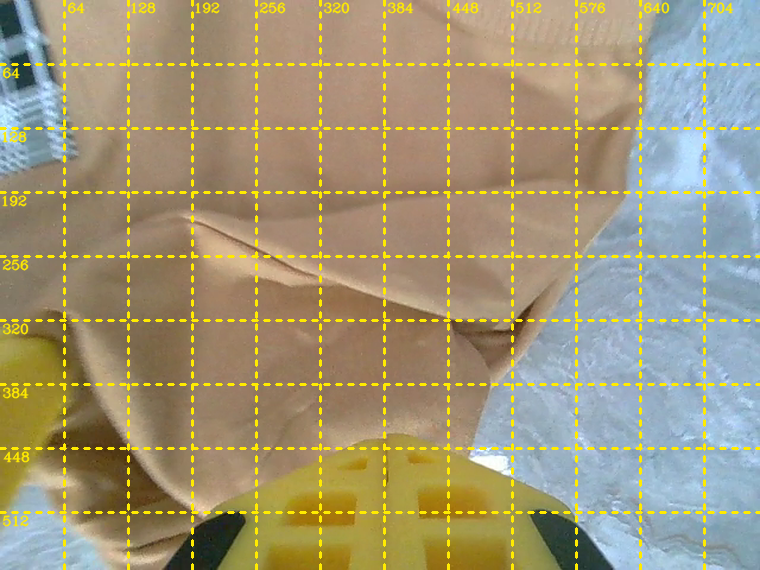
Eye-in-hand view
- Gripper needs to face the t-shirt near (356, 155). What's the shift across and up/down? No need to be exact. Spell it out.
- one centimetre left, five centimetres up
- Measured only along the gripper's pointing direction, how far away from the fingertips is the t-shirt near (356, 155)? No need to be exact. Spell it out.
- eight centimetres
